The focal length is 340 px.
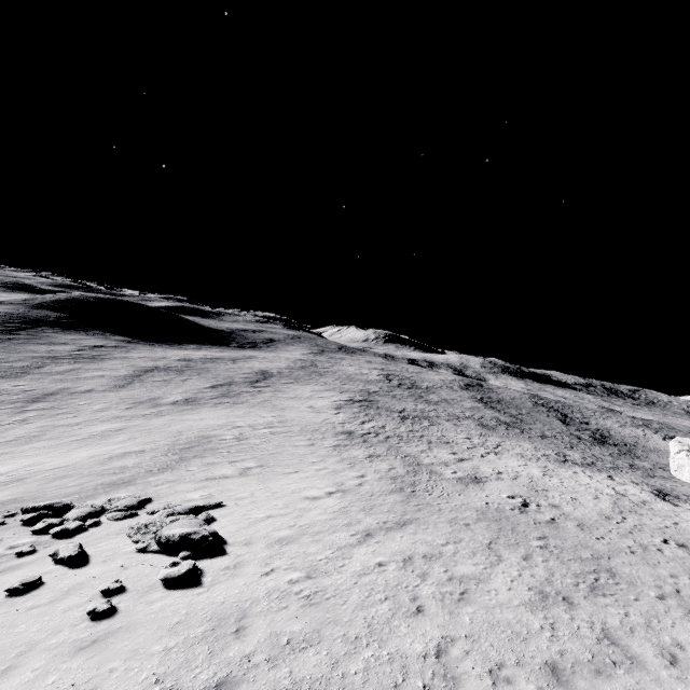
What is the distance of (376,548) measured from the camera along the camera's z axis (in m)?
11.3

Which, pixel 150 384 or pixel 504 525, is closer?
pixel 504 525

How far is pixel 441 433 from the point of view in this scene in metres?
38.1

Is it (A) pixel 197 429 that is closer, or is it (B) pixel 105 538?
(B) pixel 105 538

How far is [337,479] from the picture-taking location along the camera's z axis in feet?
63.0

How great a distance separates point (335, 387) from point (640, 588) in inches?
2046

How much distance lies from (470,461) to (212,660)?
23.4 meters

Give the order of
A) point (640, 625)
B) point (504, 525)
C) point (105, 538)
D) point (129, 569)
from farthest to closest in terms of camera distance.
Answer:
point (504, 525) → point (105, 538) → point (129, 569) → point (640, 625)

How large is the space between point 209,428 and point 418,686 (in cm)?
2906

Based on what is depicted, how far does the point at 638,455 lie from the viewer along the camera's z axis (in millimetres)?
49750

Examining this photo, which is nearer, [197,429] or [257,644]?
[257,644]

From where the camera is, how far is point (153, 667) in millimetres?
6488

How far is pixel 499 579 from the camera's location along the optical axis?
9828 millimetres

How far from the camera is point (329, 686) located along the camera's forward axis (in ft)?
19.9

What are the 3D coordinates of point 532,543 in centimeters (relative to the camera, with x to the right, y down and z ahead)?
(675, 718, 1245)

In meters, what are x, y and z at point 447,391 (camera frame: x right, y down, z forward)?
(22.21, 10.12, 74.44)

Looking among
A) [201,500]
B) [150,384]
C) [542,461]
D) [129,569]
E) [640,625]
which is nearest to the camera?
[640,625]

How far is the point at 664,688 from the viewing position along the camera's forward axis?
6.47 meters

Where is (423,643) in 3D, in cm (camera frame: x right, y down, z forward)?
(163, 621, 718)

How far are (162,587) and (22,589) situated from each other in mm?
3702

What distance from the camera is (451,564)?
10469mm

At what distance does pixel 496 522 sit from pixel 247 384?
151 feet

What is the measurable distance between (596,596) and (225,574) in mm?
10172
